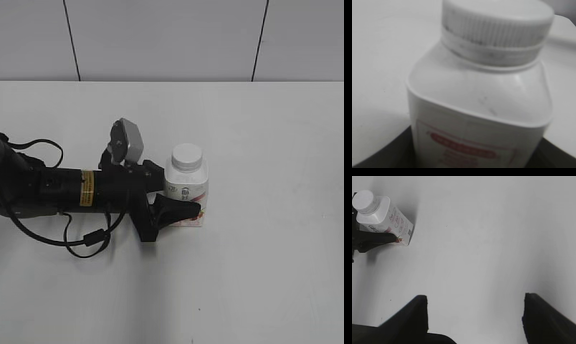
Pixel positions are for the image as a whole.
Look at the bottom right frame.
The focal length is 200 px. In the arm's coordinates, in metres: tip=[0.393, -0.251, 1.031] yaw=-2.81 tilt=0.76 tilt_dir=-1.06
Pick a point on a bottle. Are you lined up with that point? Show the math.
Bottle: at (385, 216)
Going straight down, the gripper lands at: (497, 325)
Gap right in the image ≈ -0.187 m
Gap up in the image ≈ 0.186 m
Image right, in the arm's axes = (cos(yaw), sin(yaw)) = (cos(-2.81), sin(-2.81)) = (-0.946, -0.326)
Image up, in the arm's axes = (-sin(yaw), cos(yaw)) = (0.326, -0.946)
Move = gap right * image right + gap up * image up = -0.187 * (-0.946, -0.326) + 0.186 * (0.326, -0.946) = (0.238, -0.115) m
New position = tip + move = (0.393, -0.251) + (0.238, -0.115) = (0.631, -0.366) m
Length of the move = sqrt(0.238^2 + (-0.115)^2) = 0.264 m
Lined up (within 0.02 m)? 0.264 >= 0.02, so no
